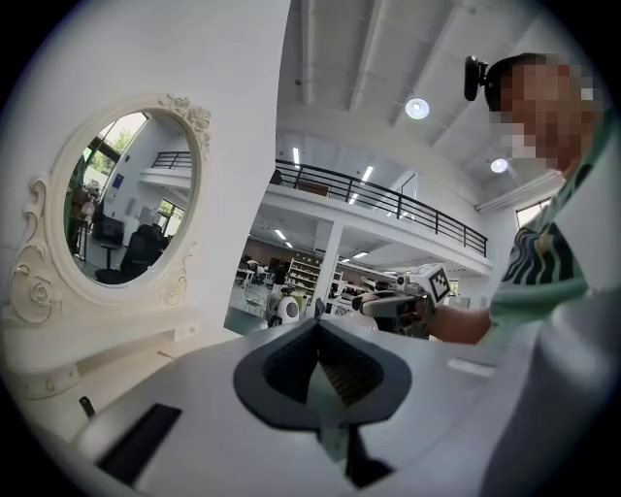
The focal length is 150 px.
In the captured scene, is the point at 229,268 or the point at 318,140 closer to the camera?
the point at 229,268

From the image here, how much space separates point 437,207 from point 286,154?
548.9 cm

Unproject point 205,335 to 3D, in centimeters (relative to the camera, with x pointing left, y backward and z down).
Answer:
(51.1, -54.4, 42.1)

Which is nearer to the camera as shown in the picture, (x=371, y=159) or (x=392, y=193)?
(x=392, y=193)

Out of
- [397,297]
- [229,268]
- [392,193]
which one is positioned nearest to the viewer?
[397,297]

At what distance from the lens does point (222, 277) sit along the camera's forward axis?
3.058 feet

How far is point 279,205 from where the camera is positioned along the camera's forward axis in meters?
3.280

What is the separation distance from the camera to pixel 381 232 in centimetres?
315.6

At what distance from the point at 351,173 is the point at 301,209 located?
2845mm

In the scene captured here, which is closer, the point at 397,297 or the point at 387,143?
the point at 397,297

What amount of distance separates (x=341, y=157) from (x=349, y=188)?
1834 millimetres

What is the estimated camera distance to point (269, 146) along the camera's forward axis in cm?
102.9

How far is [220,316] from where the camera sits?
99.2cm

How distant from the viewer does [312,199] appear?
3.204 metres

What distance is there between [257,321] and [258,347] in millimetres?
3276

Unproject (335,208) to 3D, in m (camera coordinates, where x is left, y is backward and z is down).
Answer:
(-0.511, -3.197, -0.879)

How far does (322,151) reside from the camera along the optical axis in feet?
14.631

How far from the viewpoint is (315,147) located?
4.397 metres

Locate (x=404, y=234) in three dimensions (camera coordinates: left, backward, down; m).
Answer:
(-2.193, -3.168, -0.310)

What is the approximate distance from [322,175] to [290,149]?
6.693 feet

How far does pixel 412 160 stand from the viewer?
3.850m

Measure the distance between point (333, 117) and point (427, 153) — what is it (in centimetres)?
331.6

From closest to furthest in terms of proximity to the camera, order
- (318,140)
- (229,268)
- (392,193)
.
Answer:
(229,268) < (392,193) < (318,140)
